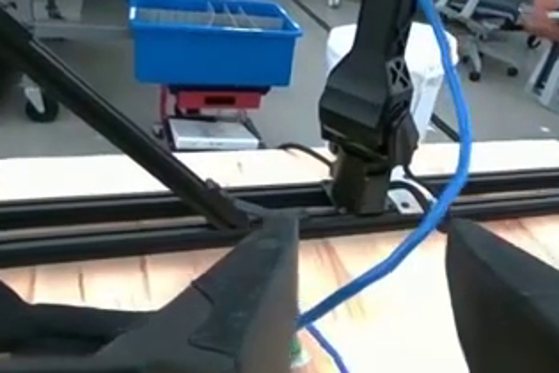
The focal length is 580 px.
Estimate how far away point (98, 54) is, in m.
2.825
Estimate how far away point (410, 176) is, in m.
0.634
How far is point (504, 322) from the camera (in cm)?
7.7
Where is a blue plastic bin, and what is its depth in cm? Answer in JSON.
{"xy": [215, 41], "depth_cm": 186.2}
